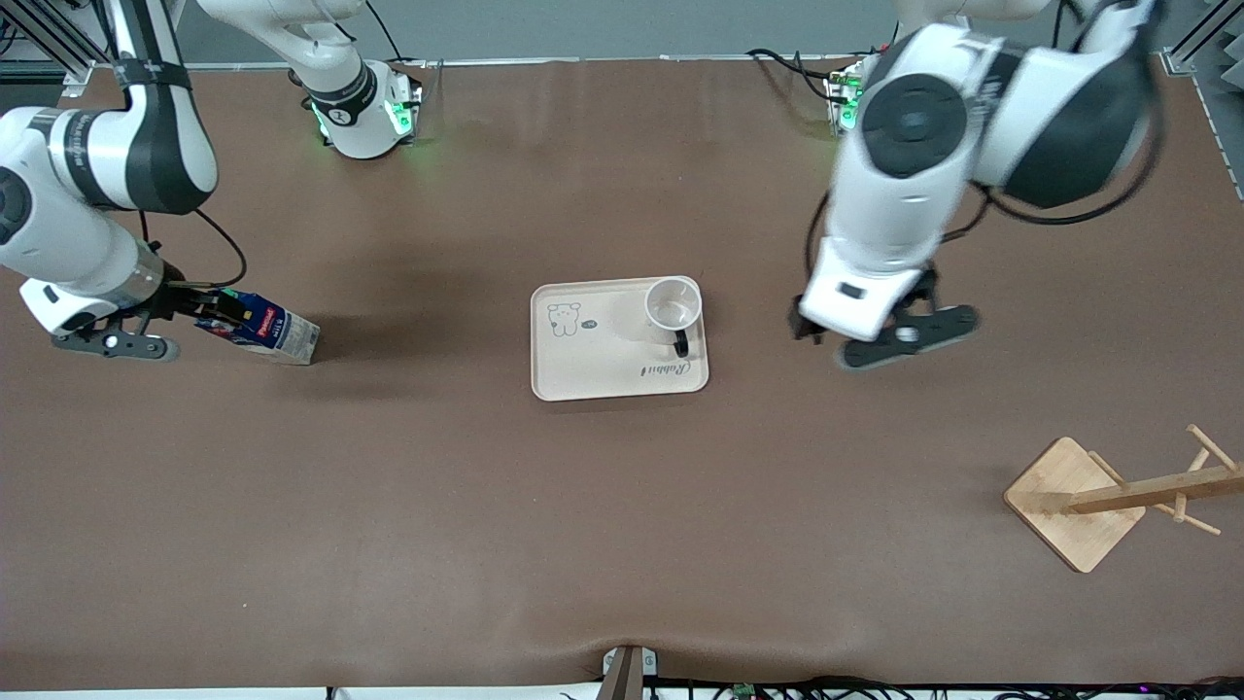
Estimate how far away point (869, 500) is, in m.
1.026
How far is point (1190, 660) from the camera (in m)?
0.936
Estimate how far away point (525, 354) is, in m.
1.128
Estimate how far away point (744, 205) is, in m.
1.229
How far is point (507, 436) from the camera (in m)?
1.082
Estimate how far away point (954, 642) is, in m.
0.955
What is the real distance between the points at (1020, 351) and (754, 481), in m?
0.531
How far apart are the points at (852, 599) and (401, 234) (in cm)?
101.0
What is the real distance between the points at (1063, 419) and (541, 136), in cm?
107.3
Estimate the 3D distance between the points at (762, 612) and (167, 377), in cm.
108.0
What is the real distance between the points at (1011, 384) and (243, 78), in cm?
162.8
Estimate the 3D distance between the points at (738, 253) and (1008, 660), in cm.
76.9
